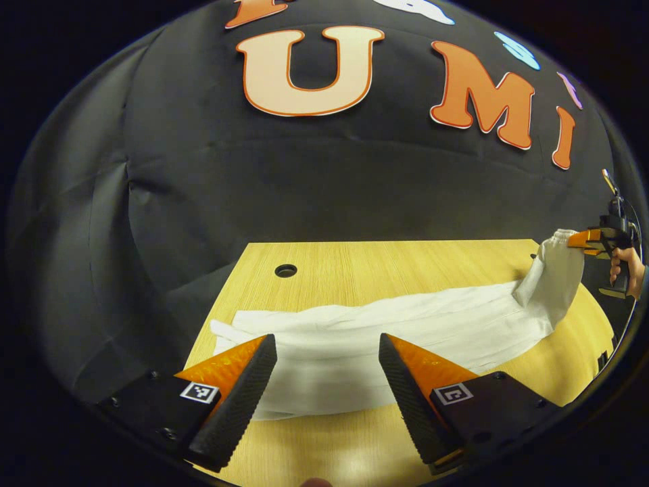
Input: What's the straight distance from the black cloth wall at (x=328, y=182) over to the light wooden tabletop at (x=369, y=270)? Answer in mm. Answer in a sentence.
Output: The straight-line distance between the black cloth wall at (x=328, y=182) and the light wooden tabletop at (x=369, y=270) is 257 millimetres.
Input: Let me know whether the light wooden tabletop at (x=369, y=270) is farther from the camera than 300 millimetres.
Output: yes
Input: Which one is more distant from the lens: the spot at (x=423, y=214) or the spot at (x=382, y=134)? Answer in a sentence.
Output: For the spot at (x=423, y=214) versus the spot at (x=382, y=134), the deeper object is the spot at (x=423, y=214).
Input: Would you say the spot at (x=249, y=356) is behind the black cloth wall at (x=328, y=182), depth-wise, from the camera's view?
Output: no
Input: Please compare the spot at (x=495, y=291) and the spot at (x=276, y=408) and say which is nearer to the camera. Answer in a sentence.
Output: In the depth comparison of the spot at (x=495, y=291) and the spot at (x=276, y=408), the closer one is the spot at (x=276, y=408).
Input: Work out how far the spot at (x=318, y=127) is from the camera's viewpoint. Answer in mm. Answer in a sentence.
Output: Relative to the camera, the spot at (x=318, y=127) sits at a depth of 402 millimetres.
